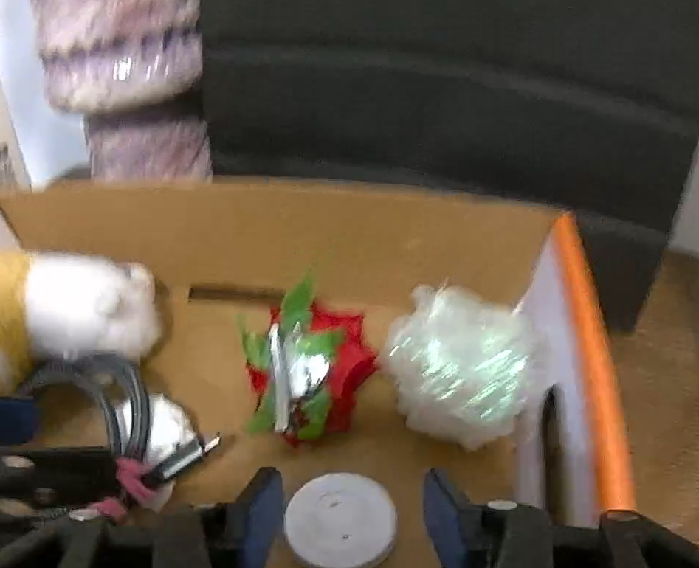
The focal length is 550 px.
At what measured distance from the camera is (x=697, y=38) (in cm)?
17.9

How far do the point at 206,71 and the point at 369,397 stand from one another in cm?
19.3

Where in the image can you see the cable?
(139,409)

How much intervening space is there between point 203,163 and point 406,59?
175 mm

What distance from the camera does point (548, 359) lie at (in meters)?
0.204

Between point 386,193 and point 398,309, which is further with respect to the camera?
point 398,309

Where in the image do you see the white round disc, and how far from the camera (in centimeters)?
[342, 525], 18.4 centimeters

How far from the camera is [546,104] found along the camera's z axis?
23.2 centimetres

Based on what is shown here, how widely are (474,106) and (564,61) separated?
0.161 feet

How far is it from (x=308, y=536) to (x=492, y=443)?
87mm

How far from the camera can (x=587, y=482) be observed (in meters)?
0.142

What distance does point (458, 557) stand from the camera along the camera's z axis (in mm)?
89

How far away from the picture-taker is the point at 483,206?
24.0cm

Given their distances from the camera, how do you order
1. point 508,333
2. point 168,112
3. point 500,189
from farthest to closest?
point 168,112 → point 500,189 → point 508,333

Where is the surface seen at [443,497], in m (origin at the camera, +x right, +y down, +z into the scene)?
(0.020, 0.044, 0.107)

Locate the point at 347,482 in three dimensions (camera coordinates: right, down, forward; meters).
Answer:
(-0.001, 0.074, 0.197)

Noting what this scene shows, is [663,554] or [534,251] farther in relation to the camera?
[534,251]

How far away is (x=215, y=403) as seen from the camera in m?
0.243

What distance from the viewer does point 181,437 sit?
207mm
